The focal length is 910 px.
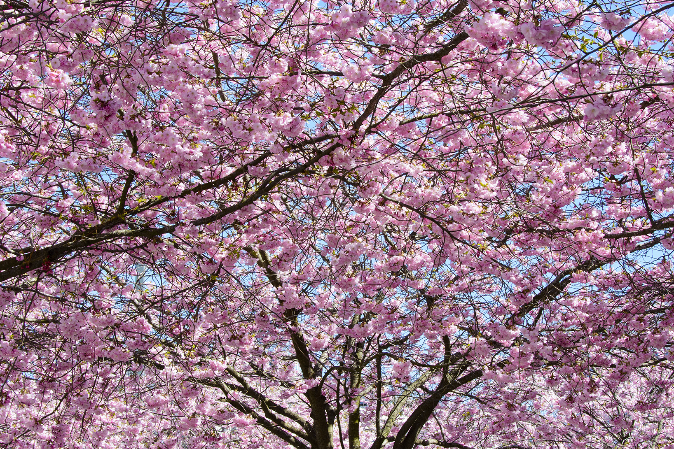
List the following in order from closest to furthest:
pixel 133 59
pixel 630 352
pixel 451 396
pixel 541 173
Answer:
pixel 133 59 < pixel 541 173 < pixel 630 352 < pixel 451 396

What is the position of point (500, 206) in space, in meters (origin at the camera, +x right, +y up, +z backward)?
(1.58, 0.17, -8.75)

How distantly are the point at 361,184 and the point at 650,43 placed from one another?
8.68ft

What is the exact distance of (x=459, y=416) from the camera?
593 inches

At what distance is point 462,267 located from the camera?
9537 mm

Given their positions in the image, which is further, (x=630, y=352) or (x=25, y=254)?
(x=630, y=352)

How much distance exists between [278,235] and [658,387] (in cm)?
531

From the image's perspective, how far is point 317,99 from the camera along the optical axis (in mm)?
7226

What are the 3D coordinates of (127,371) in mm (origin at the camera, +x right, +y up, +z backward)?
(-2726, -1913, -12021)

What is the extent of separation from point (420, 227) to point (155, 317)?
11.3ft

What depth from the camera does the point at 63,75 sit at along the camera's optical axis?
6.17m

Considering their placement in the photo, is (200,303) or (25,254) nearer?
(25,254)

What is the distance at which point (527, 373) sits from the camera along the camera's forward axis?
11.1 m

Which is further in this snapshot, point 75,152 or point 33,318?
point 33,318

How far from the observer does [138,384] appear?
1310 cm

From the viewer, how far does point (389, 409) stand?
599 inches

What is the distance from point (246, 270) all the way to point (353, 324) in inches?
66.6

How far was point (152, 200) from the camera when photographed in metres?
6.89

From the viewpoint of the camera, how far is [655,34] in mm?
7059

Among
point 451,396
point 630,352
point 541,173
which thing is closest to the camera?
point 541,173

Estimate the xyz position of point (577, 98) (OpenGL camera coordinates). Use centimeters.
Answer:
(167, 87, -625)

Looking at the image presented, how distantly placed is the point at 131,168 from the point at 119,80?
2.67ft

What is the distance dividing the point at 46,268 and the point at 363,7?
3188mm
